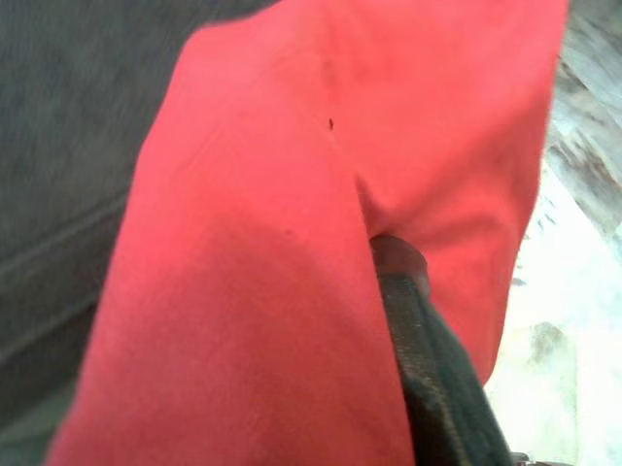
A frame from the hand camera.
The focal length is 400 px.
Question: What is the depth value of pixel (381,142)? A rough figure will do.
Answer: Roughly 9 cm.

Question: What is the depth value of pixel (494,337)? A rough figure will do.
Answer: Roughly 12 cm.

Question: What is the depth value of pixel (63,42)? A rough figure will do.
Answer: Roughly 14 cm.

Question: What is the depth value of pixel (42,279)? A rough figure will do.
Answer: Roughly 14 cm.

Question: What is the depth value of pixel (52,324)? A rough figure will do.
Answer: Roughly 16 cm.

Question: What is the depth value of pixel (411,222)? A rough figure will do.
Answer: Roughly 9 cm.

